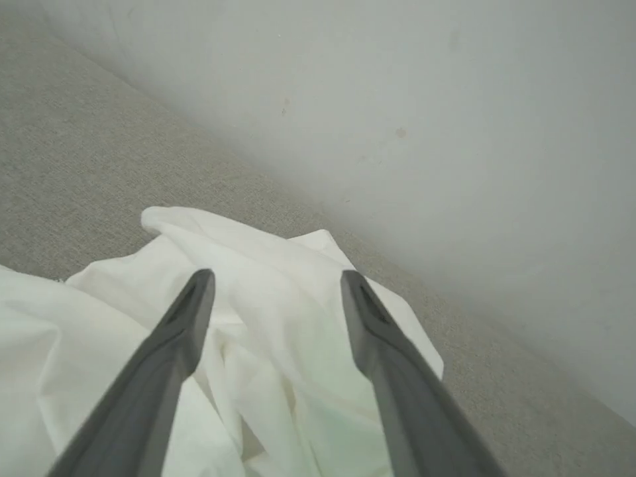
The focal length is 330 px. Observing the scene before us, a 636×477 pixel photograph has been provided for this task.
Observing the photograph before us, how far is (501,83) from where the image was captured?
29.2 cm

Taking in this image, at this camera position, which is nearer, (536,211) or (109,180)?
(109,180)

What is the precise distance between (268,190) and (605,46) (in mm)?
265

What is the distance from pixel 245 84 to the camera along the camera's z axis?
400mm

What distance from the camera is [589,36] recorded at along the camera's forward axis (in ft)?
0.828

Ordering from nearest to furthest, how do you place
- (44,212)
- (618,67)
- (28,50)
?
1. (44,212)
2. (618,67)
3. (28,50)

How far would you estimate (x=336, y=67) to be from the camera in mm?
344

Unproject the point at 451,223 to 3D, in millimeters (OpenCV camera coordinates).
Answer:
(148, -16, 384)

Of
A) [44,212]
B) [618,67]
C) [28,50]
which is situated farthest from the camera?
[28,50]

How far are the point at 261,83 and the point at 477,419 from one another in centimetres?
38.5

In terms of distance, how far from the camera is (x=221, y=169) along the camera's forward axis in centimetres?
27.9

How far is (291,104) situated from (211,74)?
0.118m

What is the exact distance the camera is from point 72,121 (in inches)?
10.09

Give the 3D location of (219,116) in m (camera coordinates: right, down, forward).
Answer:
(-0.135, -0.167, 0.448)

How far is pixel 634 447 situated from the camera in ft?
0.752

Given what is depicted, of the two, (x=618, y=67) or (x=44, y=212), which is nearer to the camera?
(x=44, y=212)

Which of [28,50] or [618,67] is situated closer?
[618,67]

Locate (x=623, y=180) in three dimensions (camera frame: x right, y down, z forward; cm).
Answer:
(25.4, -4.8, 29.3)

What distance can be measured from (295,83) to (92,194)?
24.9cm

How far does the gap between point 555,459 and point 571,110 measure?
256 mm

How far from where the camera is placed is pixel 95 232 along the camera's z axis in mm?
193

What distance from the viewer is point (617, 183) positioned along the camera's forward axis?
0.296m

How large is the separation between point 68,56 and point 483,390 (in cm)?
49.1
